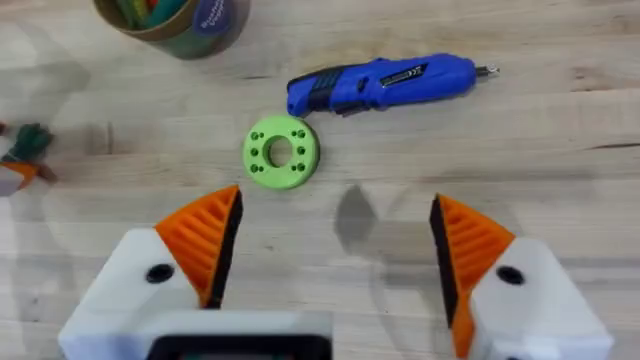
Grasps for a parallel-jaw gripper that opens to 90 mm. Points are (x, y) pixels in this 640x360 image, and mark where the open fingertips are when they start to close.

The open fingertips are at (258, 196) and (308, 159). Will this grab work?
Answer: No

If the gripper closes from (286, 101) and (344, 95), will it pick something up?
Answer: No

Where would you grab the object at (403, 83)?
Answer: [[322, 65], [353, 123]]

